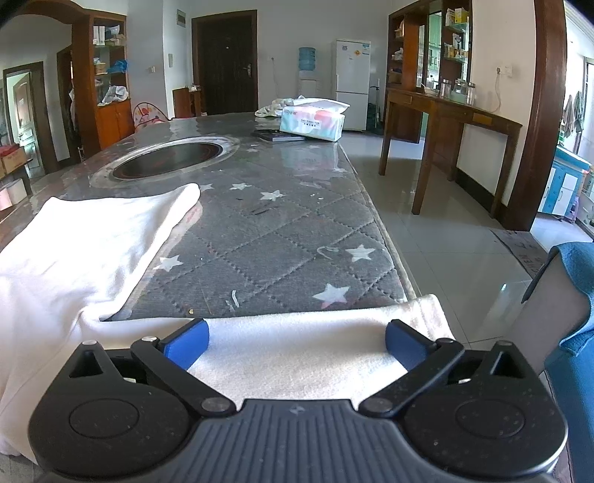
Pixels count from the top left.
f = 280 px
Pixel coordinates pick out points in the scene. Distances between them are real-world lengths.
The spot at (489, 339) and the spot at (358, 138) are 315.1 cm apart.
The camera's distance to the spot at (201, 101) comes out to 366.2 cm.
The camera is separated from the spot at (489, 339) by 88.4 cm.
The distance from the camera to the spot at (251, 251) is 22.3 cm.
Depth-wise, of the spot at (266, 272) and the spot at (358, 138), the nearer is the spot at (266, 272).
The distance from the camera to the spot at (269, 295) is 18.2 cm.
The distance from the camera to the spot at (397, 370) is 13.1 cm.
